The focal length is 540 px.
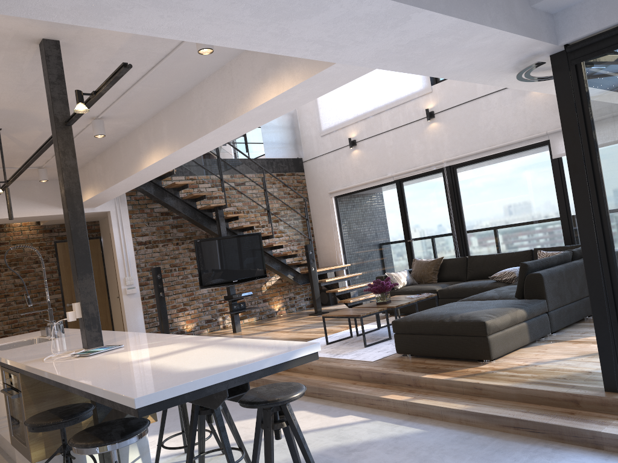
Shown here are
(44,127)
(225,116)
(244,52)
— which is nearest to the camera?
(244,52)

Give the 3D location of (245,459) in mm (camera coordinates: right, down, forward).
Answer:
(-386, 1348, 3276)

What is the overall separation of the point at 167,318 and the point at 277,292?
2410mm

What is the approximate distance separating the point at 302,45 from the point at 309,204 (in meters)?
8.16

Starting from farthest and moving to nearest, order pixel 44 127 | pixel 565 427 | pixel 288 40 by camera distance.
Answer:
pixel 44 127, pixel 565 427, pixel 288 40

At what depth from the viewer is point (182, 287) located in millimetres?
8748

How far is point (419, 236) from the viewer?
8.75 m

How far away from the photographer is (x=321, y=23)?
227 cm

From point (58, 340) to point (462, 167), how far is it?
6020 mm

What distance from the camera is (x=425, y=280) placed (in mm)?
7726

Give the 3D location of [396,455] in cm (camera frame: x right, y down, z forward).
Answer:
(53, 130, 323)

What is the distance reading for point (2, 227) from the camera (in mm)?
8762

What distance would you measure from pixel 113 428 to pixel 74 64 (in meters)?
2.63

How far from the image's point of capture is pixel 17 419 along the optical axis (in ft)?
11.3

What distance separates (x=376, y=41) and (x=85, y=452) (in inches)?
90.0

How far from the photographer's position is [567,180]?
22.4ft

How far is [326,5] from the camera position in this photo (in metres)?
2.12

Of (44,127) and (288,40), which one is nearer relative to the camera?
(288,40)

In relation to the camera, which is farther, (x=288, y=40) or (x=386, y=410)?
(x=386, y=410)

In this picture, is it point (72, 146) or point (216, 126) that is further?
point (216, 126)

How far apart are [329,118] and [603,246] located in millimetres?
7311

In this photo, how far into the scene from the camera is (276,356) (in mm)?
2143

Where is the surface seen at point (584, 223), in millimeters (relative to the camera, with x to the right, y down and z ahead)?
(1642, -94, 3189)
